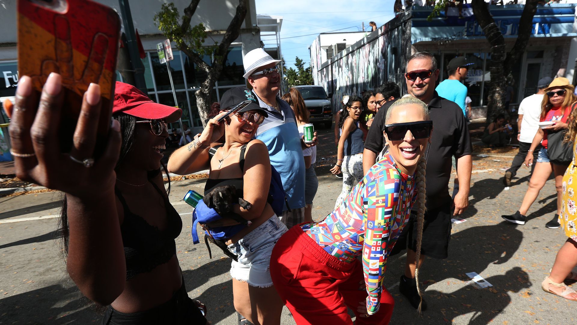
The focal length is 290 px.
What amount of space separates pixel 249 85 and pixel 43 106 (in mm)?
3334

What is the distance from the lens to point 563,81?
390 centimetres

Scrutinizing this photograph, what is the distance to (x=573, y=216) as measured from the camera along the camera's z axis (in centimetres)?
247

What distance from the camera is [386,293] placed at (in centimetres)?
189

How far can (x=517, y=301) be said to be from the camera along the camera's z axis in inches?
106

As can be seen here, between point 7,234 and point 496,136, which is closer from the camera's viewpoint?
point 7,234

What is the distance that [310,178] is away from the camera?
3457 millimetres

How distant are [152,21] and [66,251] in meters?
12.4

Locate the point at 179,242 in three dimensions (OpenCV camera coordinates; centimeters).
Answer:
(-163, 120, 432)

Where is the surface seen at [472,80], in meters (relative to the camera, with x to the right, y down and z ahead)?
(9.22, -4.10, 14.50)

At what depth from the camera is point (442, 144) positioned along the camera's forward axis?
8.86 ft

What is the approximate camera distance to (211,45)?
463 inches

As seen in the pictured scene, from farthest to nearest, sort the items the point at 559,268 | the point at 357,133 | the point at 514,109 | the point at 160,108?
the point at 514,109
the point at 357,133
the point at 559,268
the point at 160,108

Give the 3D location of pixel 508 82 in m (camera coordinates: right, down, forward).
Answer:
(8.09, -2.92, 10.65)

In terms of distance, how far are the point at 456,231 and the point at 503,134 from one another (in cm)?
614

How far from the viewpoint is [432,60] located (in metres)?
2.76

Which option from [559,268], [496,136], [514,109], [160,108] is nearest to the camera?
[160,108]

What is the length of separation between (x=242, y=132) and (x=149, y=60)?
12208mm

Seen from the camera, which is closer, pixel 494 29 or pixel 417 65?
pixel 417 65

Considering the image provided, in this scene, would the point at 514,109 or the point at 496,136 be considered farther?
the point at 514,109

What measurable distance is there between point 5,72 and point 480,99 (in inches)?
826

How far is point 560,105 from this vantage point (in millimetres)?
3963

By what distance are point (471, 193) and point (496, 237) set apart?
1788 mm
